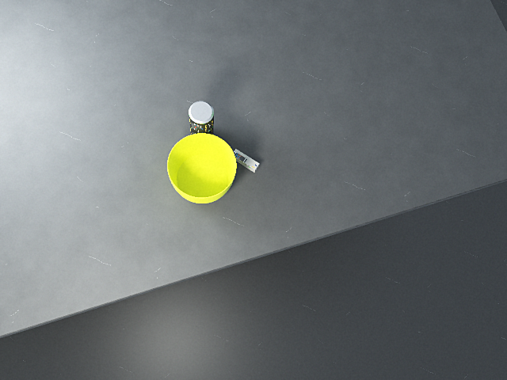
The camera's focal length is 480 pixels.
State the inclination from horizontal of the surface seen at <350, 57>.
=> 0°
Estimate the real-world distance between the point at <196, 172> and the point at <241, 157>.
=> 10.9 cm
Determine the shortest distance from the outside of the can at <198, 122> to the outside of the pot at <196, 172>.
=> 0.6 cm
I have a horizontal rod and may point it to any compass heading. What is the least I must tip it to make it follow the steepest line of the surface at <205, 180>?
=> 0°
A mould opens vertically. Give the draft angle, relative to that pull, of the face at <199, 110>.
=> 90°
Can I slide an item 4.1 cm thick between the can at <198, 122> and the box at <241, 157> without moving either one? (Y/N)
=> Y
